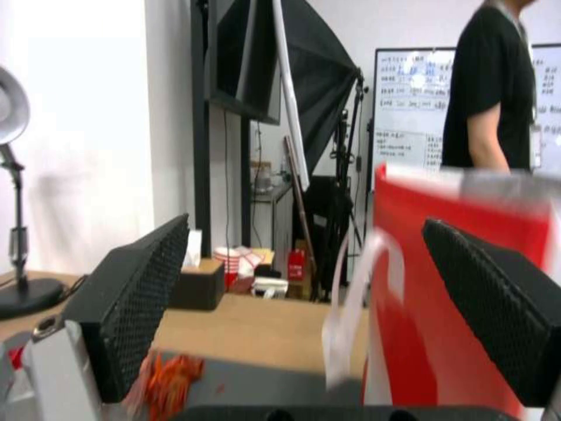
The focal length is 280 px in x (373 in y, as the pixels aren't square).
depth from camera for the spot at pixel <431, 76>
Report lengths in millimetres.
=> 2287
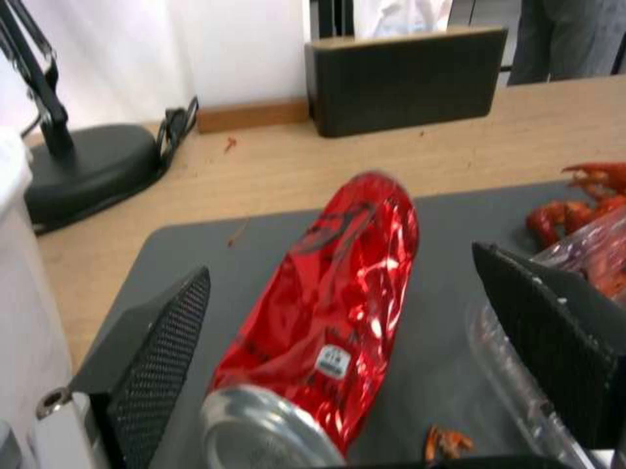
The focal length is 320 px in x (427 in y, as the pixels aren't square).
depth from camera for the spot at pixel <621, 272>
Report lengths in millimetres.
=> 184
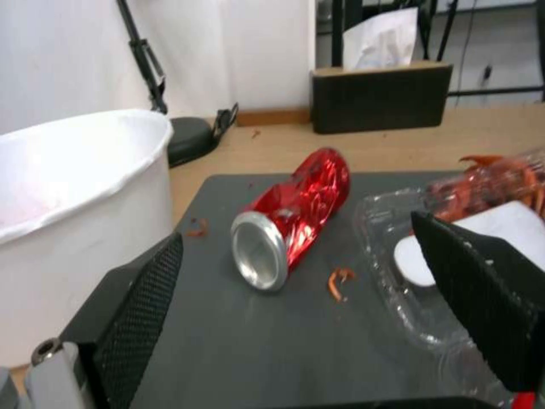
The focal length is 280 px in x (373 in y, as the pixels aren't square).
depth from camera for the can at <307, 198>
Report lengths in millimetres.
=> 294
